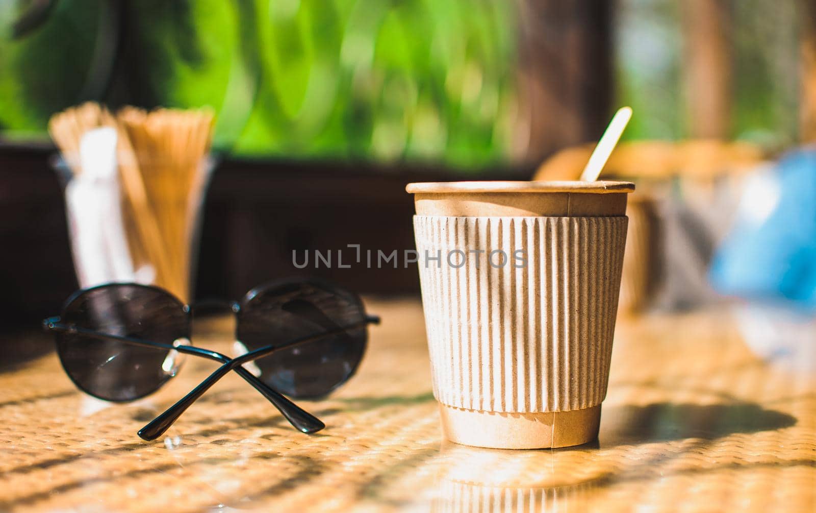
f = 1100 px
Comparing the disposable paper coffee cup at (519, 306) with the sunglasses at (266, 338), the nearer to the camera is the disposable paper coffee cup.
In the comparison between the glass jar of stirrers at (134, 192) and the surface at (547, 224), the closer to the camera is the surface at (547, 224).
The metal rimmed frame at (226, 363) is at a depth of 44.5cm.
